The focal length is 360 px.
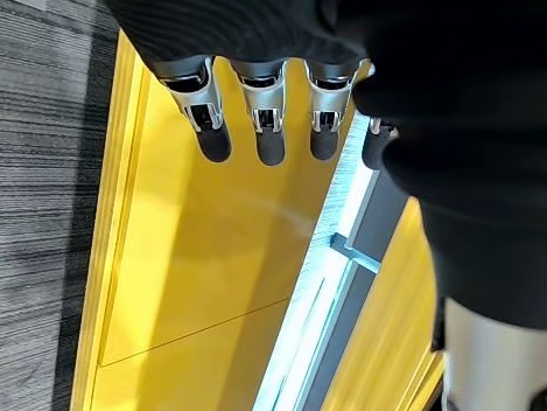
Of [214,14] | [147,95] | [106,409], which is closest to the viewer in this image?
[214,14]

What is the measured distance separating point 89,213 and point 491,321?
644mm

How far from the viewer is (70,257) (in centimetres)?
61.7

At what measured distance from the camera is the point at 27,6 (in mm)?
474

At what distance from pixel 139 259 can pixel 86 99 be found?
25.7 centimetres

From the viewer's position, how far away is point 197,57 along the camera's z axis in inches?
4.32

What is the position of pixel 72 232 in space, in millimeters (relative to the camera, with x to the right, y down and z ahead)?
(-324, 46, 606)

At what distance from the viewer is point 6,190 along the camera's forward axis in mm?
522

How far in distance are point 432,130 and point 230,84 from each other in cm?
43.4

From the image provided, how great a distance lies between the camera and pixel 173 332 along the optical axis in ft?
1.833

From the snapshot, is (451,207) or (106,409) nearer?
(451,207)

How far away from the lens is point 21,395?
2.096 ft

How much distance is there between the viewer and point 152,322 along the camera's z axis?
20.50 inches

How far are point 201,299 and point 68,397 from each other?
38.6 centimetres

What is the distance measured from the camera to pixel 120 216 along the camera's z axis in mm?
431

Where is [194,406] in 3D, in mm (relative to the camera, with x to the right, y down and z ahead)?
(-152, 388, 680)

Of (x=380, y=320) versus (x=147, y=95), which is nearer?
(x=380, y=320)

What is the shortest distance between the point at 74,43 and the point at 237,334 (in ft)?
1.738

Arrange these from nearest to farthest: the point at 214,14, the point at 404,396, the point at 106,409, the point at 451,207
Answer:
the point at 451,207, the point at 214,14, the point at 404,396, the point at 106,409

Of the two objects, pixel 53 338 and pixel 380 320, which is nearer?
pixel 380 320

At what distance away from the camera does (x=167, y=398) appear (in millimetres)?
615

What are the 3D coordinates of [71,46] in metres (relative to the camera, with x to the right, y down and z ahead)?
(-0.267, -0.209, 0.520)

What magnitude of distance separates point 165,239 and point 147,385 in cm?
26.2
